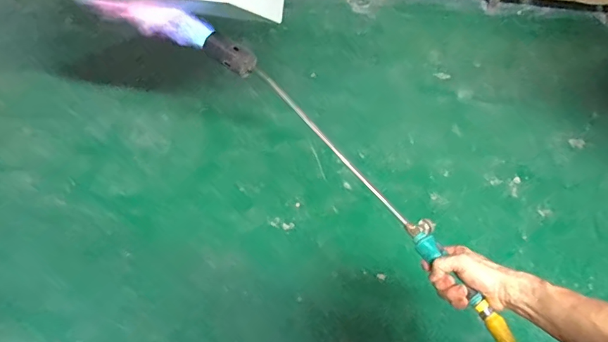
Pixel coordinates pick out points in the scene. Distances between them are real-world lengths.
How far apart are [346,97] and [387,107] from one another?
168 mm

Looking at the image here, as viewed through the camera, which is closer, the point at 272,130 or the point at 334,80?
the point at 272,130

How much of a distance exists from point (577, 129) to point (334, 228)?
903 millimetres

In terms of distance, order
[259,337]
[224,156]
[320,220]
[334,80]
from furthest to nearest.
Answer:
[334,80]
[224,156]
[320,220]
[259,337]

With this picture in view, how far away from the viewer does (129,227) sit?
132.0 centimetres

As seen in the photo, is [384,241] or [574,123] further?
[574,123]

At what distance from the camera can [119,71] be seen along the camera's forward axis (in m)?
1.76

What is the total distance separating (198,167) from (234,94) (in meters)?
0.35

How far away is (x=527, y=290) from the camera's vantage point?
0.57 meters

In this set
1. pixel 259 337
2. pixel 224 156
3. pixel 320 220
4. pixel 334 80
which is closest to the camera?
pixel 259 337

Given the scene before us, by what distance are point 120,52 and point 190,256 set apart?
0.93 meters

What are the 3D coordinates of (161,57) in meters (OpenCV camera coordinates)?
(-0.547, -0.438, 1.748)

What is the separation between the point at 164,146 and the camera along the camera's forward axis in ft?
5.02

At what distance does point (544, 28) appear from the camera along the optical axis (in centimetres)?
186.7

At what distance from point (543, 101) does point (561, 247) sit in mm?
575

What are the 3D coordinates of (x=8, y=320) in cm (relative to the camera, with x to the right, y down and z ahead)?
(-78.8, 40.0, 121.1)

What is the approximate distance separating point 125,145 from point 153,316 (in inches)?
24.23

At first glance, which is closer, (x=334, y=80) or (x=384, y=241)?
(x=384, y=241)

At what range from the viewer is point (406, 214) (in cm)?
137.8

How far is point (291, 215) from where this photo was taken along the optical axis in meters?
1.34

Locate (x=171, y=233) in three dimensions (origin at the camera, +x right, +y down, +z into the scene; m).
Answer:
(-0.379, 0.179, 1.304)

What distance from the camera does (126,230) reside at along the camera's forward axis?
1.31m

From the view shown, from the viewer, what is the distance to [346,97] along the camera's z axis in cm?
167.5
